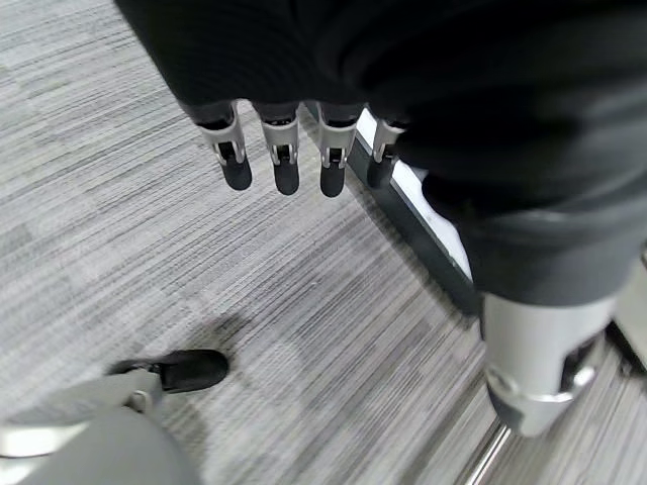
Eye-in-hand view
Which lies at the greater depth: pixel column 66, row 163 or pixel column 568, row 393?
Pixel column 66, row 163
Would you say pixel column 186, row 440 is behind pixel column 310, row 181, depth-wise, from the camera's view?
No
Range to pixel column 338, row 319?
About 65.9cm
So is pixel column 276, row 319 further from the camera than 50cm, would you say?
Yes
Find the distance between pixel column 13, row 407 and the camera.
About 46.3cm
